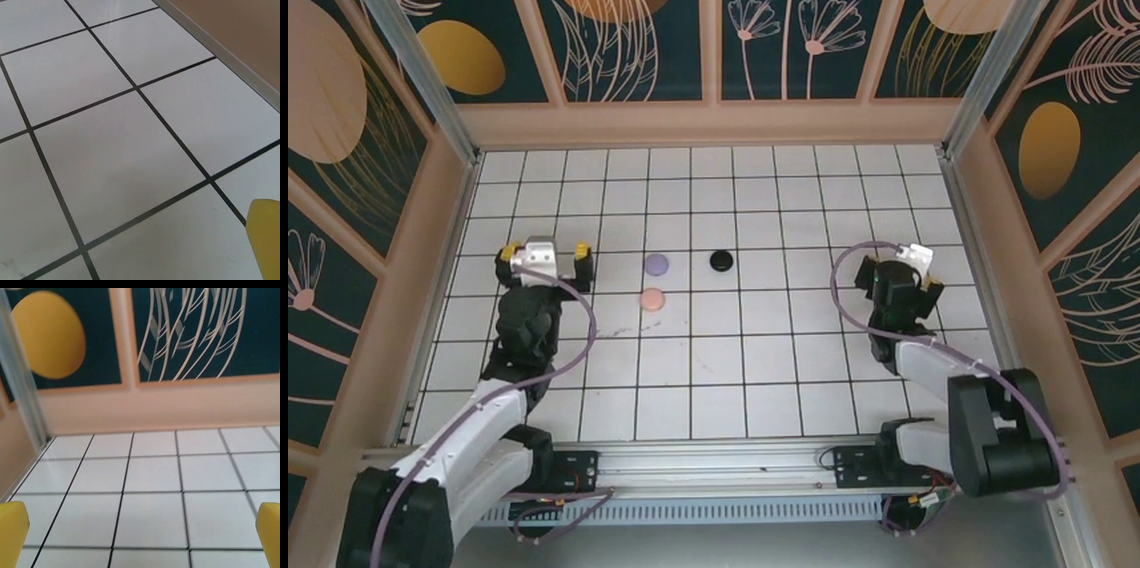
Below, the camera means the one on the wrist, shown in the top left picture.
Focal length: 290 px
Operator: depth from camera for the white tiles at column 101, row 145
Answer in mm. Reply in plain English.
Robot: The white tiles at column 101, row 145 sits about 219 millimeters away.
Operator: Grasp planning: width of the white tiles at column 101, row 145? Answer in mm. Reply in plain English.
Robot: Somewhere near 94 millimeters.
